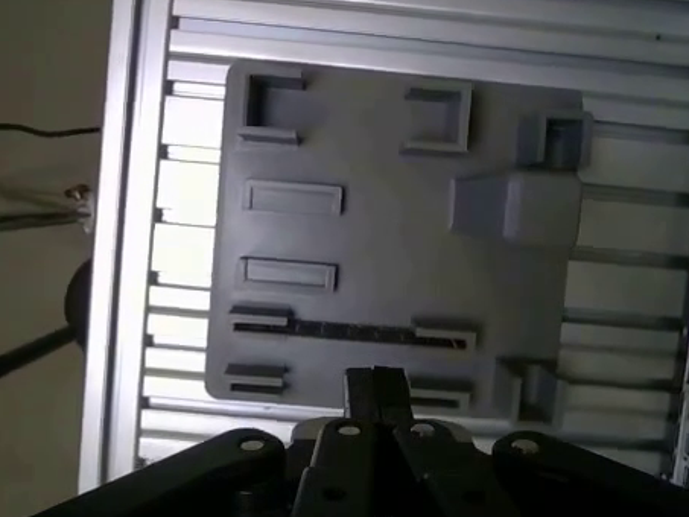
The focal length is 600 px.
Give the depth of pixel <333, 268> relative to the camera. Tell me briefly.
Pixel <333, 268> is at a depth of 0.359 metres.

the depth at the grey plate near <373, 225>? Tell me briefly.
The camera is separated from the grey plate near <373, 225> by 0.365 metres.

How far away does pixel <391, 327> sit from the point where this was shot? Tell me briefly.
Pixel <391, 327> lies at roughly 0.372 metres from the camera.

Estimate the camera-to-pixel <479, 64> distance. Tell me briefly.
In this image, the depth of pixel <479, 64> is roughly 0.364 metres.

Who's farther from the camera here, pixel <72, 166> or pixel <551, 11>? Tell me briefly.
Measured from the camera, the farther of pixel <72, 166> and pixel <551, 11> is pixel <72, 166>.

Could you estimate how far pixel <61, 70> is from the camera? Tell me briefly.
From the lens, pixel <61, 70> is about 1.118 metres away.

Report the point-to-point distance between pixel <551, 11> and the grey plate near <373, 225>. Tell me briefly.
The grey plate near <373, 225> lies at a distance from pixel <551, 11> of about 0.170 metres.

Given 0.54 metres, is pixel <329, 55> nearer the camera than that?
yes

